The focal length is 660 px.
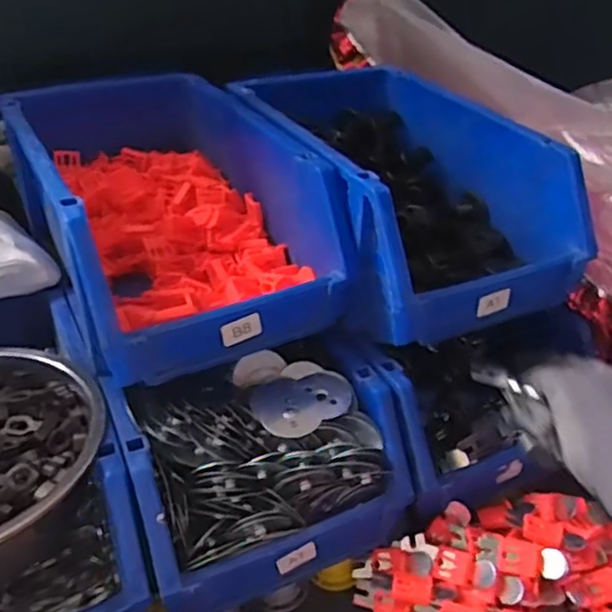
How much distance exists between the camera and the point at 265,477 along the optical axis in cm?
49.0

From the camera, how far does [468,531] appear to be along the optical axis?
0.530 m

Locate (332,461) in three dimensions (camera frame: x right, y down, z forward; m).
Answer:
(0.020, 0.114, 0.483)

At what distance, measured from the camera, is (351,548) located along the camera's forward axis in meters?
0.521

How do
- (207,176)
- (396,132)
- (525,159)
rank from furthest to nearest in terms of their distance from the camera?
(396,132), (207,176), (525,159)

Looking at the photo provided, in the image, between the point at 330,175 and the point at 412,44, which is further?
the point at 412,44

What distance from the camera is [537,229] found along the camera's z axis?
2.037 feet

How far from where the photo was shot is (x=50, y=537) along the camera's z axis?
52.2cm

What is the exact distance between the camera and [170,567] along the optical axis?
440 mm

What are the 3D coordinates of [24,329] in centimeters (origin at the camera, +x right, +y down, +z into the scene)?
(-26.4, 2.2, 62.8)

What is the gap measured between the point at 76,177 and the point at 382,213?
0.368m

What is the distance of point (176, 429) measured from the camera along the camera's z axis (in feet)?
1.623

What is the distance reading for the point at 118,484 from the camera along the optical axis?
1.437ft

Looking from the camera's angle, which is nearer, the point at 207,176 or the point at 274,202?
the point at 274,202

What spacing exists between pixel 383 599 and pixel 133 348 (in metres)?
0.274

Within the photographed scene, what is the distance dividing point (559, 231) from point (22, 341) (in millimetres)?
506

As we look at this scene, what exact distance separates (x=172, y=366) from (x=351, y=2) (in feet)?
2.248

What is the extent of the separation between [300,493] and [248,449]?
0.050 meters

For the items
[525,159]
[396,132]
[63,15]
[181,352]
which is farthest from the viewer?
[63,15]

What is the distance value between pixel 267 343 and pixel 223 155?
0.268 m

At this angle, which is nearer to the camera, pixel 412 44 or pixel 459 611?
pixel 459 611

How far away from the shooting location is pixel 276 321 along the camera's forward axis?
0.509m

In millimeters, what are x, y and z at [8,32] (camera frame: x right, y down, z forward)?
(-527, -485, 1197)
